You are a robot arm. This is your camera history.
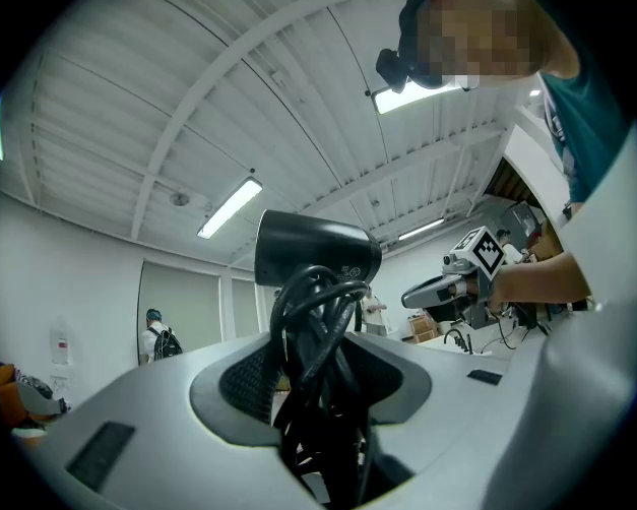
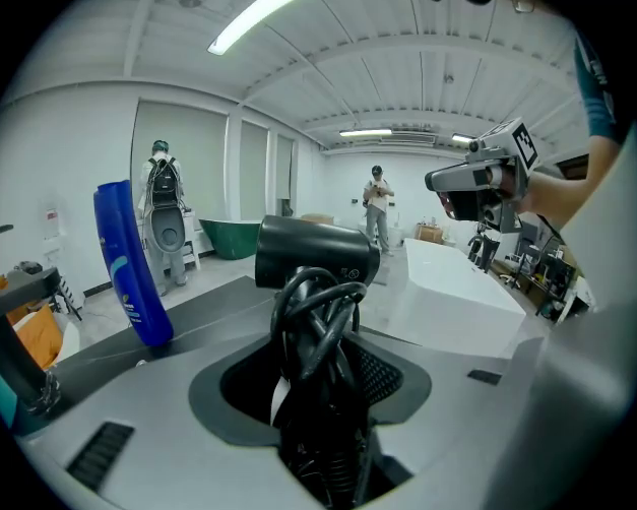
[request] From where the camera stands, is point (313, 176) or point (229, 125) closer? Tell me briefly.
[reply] Checking point (313, 176) against point (229, 125), the one with less depth is point (229, 125).
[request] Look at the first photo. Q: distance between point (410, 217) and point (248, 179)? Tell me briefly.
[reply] distance from point (410, 217) to point (248, 179) is roughly 352 centimeters
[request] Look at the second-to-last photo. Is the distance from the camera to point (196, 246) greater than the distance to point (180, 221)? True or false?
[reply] True
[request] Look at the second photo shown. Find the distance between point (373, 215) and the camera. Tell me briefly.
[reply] The camera sees point (373, 215) at a depth of 299 centimeters.
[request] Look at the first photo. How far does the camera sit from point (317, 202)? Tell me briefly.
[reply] The camera is separated from point (317, 202) by 230 centimeters.
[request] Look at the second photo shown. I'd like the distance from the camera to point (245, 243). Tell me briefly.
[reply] From the lens, point (245, 243) is about 236 centimeters away.
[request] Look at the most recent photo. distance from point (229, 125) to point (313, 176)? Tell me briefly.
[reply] Measured point to point, point (229, 125) and point (313, 176) are 282 centimeters apart.
